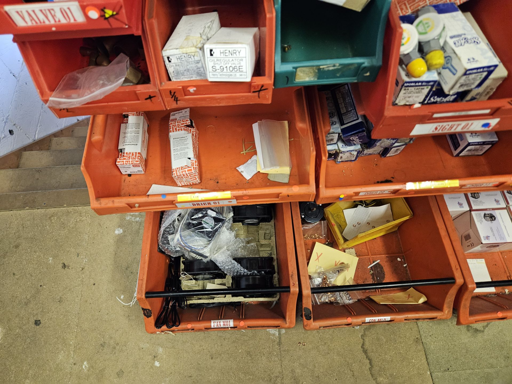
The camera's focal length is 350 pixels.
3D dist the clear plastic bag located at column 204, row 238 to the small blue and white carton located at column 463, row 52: 52.1 cm
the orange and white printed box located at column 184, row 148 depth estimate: 59.3 cm
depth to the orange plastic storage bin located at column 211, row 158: 63.1 cm
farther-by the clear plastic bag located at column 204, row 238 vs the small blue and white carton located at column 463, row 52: 27.3 cm
